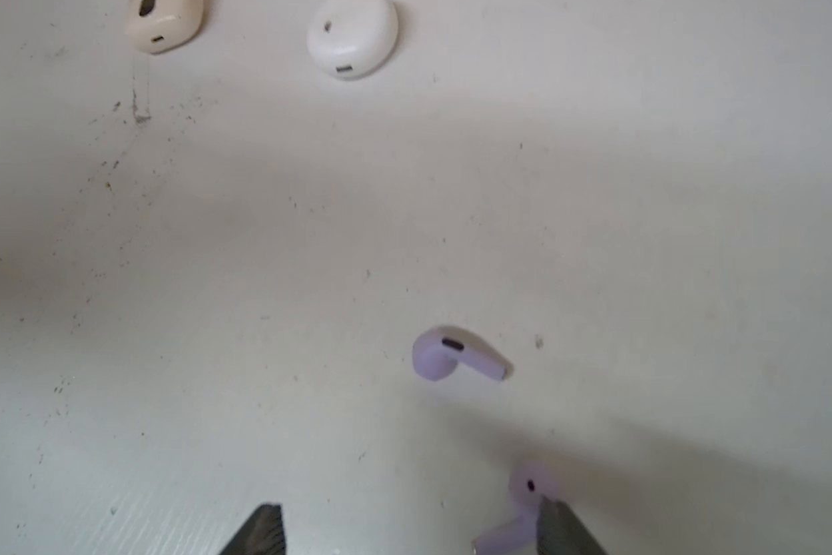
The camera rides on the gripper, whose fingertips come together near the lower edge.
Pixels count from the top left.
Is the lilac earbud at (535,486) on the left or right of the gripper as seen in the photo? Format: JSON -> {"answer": "right"}
